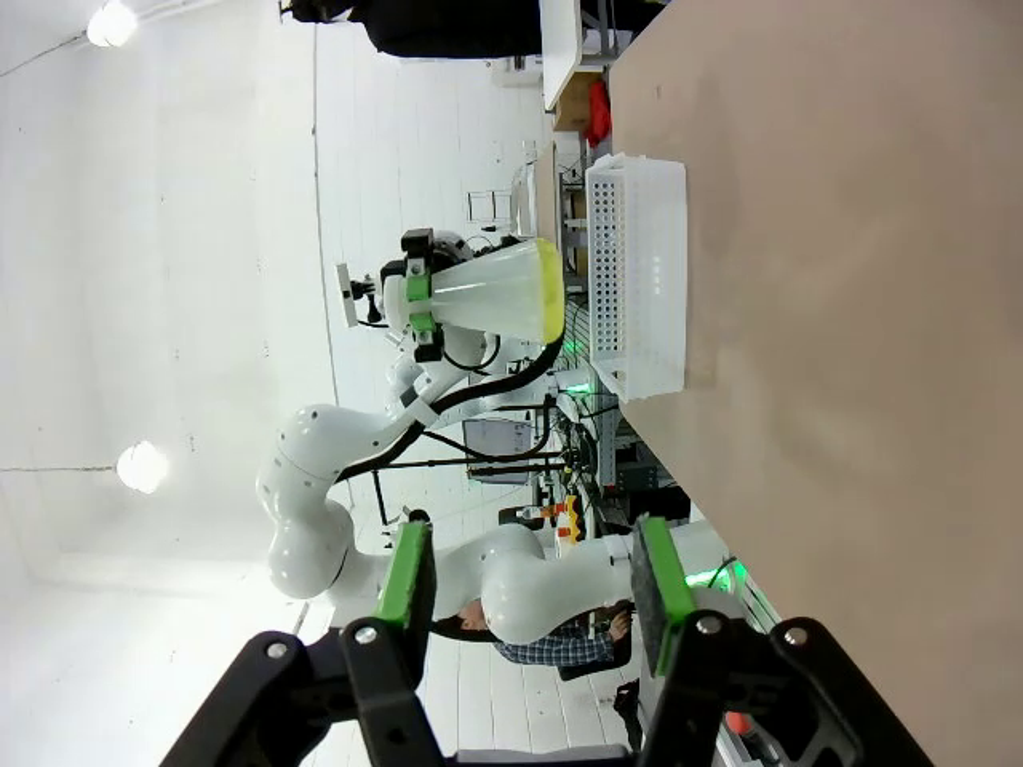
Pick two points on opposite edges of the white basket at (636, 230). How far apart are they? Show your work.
Real size ≈ 27.9 cm
Edge pixels: (636, 157), (636, 397)
Size in pixels = 397 − 157 = 240 px
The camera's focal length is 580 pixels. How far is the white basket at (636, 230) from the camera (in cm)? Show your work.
Depth = focal length × real size ÷ size in pixels = 580 × 27.9 ÷ 240 = 67.4 cm
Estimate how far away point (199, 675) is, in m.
2.76
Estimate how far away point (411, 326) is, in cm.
56.6
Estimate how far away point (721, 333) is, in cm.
55.4
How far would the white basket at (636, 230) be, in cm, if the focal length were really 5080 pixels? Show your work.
Depth = focal length × real size ÷ size in pixels = 5080 × 27.9 ÷ 240 = 590.5 cm
